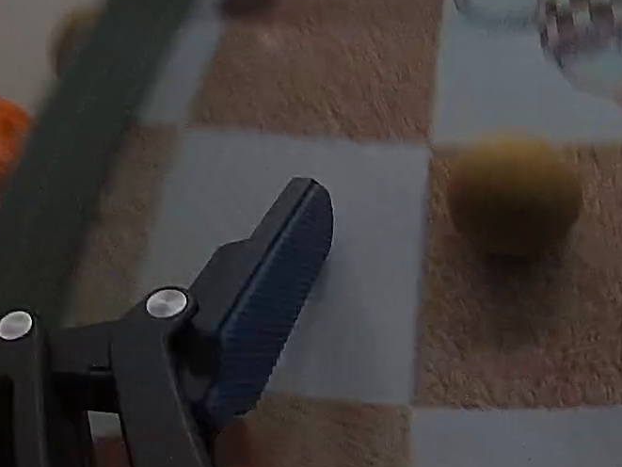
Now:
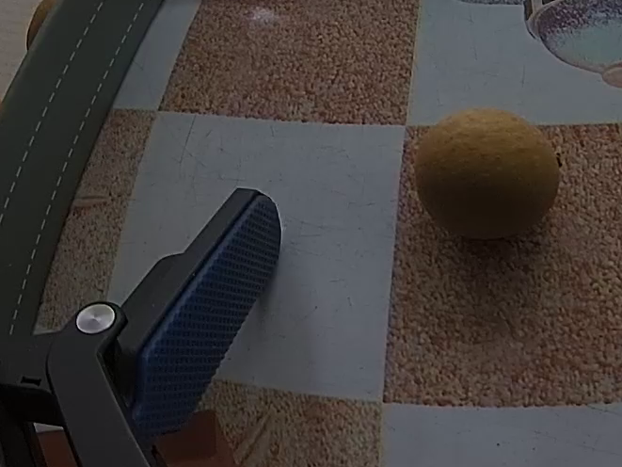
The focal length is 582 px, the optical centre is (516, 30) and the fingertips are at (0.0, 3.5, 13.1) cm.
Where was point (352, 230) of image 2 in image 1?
[379, 242]
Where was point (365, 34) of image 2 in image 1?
[388, 56]
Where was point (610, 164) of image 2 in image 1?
out of view
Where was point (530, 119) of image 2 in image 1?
[549, 139]
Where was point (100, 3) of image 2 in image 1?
[124, 18]
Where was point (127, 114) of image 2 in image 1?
[153, 128]
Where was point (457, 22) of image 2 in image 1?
[477, 46]
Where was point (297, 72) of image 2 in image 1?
[323, 92]
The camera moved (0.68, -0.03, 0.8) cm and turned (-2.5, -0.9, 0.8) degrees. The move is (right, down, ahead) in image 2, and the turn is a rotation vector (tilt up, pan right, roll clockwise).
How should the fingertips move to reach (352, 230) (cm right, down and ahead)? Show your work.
Same point in image 1: (379, 242)
Lens distortion: significant, but it mostly cancels in the depth
With the camera's turn undone = (379, 242) rotated by (2.5, 0.9, -0.8) degrees = (393, 215)
Parallax in x = 393 - 352 = 41 px
Pixels from centre = 393 - 516 = -123 px
Depth = (focal length * move right - pixels from centre * move ahead) / parallax = (582 * 0.68 - (-123) * 0.8) / 41 = (395.76 - (-98.4)) / 41 = 494.16 / 41 = 12.1 cm
Right of the camera ~ -3.6 cm
Down from the camera ~ 4.4 cm
Offset = (right, down, depth) - fingertips = (-3.6, 4.4, 12.1) - (0.0, 3.5, 13.1) = (-3.6, 0.9, -1.0) cm
Would the fingertips close on that exact spot? maybe
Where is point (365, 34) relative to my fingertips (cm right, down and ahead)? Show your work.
Same point in image 1: (388, 56)
Lens distortion: small
With the camera's turn undone = (388, 56) rotated by (2.5, 0.9, -0.8) degrees = (398, 32)
Parallax in x = 398 - 365 = 33 px
Pixels from centre = 398 - 516 = -118 px
Depth = (focal length * move right - pixels from centre * move ahead) / parallax = (582 * 0.68 - (-118) * 0.8) / 33 = (395.76 - (-94.4)) / 33 = 490.16 / 33 = 14.9 cm
Right of the camera = (x - centre x) * depth / focal length = (365 - 516) * 14.9 / 582 = -3.9 cm
Down from the camera = (y - centre y) * depth / focal length = (34 - 30) * 14.9 / 582 = 0.1 cm
Offset = (right, down, depth) - fingertips = (-3.9, 0.1, 14.9) - (0.0, 3.5, 13.1) = (-3.9, -3.4, 1.8) cm
Would the fingertips close on that exact spot? no
